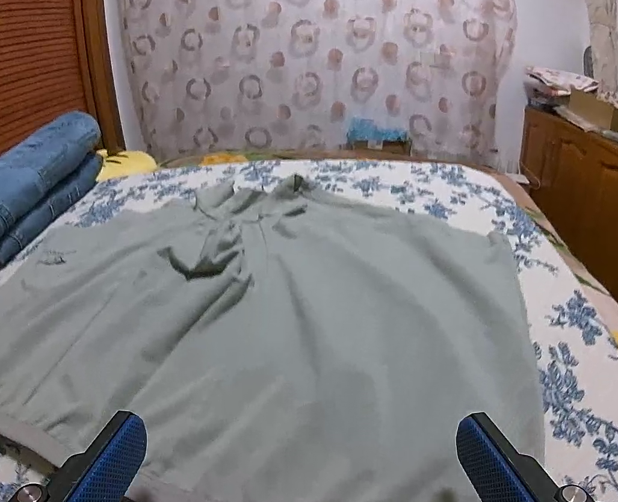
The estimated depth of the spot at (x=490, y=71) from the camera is 1.73 meters.
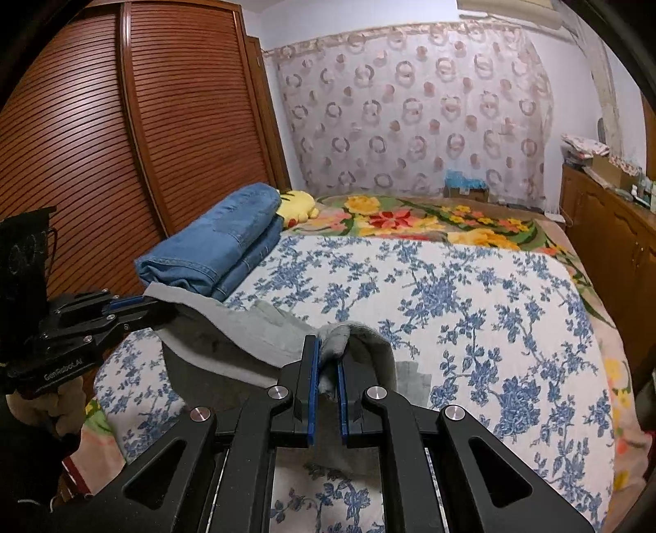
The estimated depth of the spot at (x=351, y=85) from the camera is 1.54 meters.
